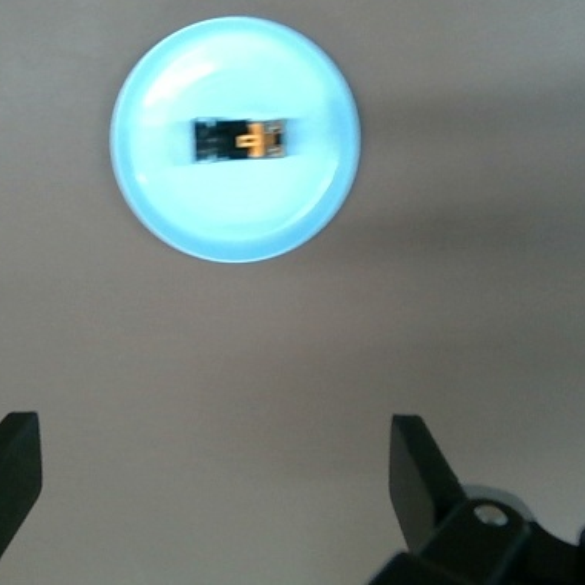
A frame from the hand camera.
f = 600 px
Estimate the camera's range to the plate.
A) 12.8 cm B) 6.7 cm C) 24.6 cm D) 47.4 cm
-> D
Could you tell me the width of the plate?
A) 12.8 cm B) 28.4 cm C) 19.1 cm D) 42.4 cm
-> C
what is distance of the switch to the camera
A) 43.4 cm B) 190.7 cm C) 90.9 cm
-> A
